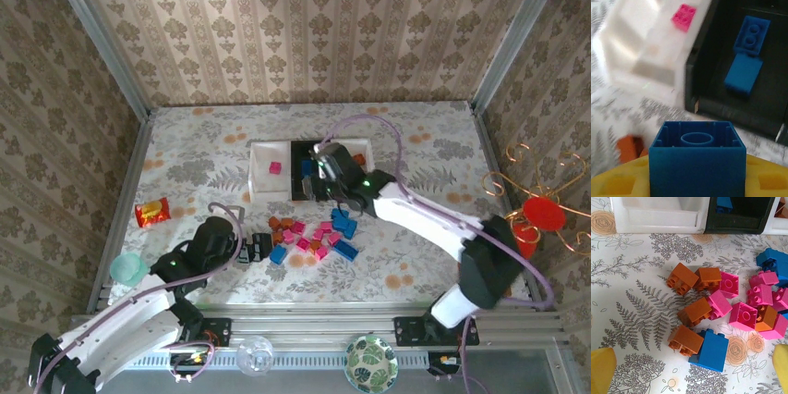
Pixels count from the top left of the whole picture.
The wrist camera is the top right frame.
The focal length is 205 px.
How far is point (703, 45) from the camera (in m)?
0.206
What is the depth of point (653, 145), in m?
0.068
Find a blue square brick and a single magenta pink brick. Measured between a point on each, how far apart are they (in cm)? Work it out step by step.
Blue square brick: pixel (696, 162), depth ≈ 6.3 cm
Single magenta pink brick: pixel (684, 16), depth ≈ 28.6 cm
Difference across the image ≈ 12.2 cm
Depth difference = 28.6 − 6.3 = 22.3 cm
Total distance = √(difference across the image² + depth difference²) = √(12.2² + 22.3²) = 25.4 cm
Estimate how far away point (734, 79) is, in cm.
23.1
